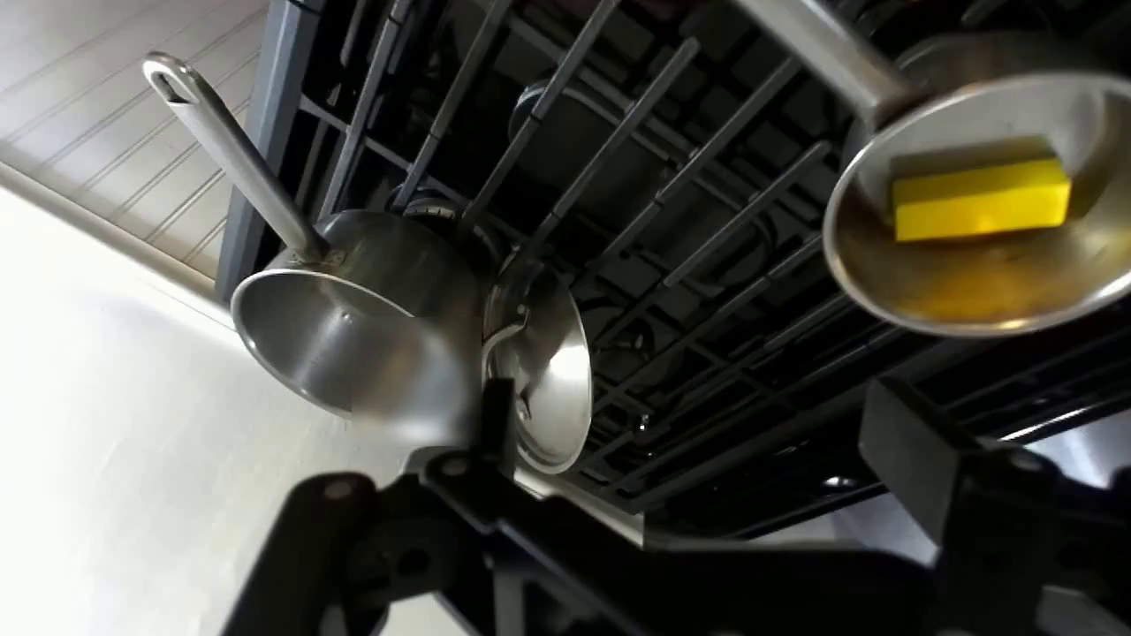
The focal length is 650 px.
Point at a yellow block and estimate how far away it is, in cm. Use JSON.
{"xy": [982, 203], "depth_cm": 35.3}
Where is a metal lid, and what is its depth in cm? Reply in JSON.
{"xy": [562, 370], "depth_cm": 50.4}
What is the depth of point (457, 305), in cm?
50.3
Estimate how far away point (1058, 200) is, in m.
0.337
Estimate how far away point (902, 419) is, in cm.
14.1
